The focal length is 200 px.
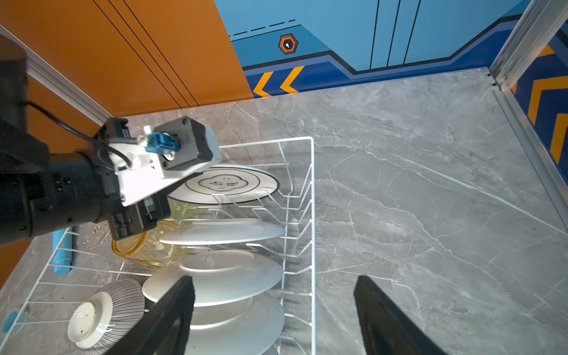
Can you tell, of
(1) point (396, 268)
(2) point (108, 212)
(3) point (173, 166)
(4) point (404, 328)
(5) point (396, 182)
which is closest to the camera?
(4) point (404, 328)

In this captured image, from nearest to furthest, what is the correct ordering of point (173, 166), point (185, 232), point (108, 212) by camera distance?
point (173, 166), point (108, 212), point (185, 232)

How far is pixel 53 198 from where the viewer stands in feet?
0.466

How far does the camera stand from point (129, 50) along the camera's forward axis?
53.2cm

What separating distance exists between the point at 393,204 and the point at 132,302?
18.08 inches

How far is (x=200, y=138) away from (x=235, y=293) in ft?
0.500

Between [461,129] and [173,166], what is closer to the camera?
[173,166]

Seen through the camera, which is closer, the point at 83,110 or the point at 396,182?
the point at 396,182

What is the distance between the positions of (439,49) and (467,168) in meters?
0.267

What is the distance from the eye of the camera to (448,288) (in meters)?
0.268

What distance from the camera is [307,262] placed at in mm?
332

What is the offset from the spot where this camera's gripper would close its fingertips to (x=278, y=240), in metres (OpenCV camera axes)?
(0.003, 0.066, 0.269)

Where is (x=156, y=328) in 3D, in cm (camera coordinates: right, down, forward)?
(-3.9, 4.7, 6.4)

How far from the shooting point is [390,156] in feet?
1.261

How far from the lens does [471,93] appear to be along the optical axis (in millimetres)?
404

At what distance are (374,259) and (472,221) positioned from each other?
0.503 ft

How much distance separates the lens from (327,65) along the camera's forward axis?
1.638 feet

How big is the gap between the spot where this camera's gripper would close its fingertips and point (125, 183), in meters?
0.160

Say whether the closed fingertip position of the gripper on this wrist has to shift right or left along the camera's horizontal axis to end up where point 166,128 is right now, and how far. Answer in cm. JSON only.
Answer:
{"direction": "left", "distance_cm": 8.5}

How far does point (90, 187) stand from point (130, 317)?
0.268 meters

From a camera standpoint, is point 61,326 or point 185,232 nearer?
point 185,232

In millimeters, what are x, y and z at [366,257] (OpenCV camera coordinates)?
(138, 126, 310)

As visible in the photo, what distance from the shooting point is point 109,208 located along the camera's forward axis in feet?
0.566

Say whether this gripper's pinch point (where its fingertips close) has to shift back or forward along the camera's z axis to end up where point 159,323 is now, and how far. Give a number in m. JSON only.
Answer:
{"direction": "back", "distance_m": 0.029}

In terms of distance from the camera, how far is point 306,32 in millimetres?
442

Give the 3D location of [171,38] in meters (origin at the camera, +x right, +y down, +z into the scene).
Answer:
(-0.261, -0.309, 0.493)

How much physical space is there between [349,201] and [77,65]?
32.86 inches
